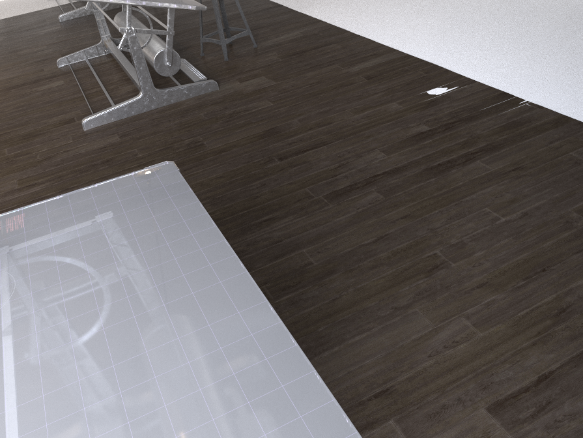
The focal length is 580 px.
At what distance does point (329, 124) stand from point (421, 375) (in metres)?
1.91

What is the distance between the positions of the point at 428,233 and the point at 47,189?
2142 millimetres

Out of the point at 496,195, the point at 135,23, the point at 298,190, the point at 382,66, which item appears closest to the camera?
the point at 496,195

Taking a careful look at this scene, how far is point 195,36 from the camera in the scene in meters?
5.46

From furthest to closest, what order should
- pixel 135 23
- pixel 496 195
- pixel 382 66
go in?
pixel 135 23
pixel 382 66
pixel 496 195

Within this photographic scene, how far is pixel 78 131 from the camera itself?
3.91 m

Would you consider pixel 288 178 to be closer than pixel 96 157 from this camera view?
Yes

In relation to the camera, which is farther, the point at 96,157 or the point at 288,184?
the point at 96,157

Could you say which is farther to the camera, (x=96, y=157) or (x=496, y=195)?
(x=96, y=157)

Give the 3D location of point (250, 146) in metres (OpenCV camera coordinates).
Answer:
(-0.24, -0.42, 3.32)

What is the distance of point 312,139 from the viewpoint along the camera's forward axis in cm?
327

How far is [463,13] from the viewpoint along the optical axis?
15.8 feet

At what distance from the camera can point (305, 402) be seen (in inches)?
34.4

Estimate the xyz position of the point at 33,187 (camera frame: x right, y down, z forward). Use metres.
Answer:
(-1.47, -0.18, 3.32)

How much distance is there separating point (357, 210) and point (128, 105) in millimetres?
2080

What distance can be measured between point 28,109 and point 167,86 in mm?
1077

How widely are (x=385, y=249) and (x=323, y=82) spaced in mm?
1948

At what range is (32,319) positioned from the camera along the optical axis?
1.12 m

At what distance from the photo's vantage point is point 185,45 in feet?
17.2

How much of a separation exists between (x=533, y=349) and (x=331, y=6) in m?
4.57

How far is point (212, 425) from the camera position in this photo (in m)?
0.86

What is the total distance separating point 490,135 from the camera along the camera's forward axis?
9.84ft

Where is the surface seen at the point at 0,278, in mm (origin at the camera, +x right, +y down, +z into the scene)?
(-615, 125, 1244)
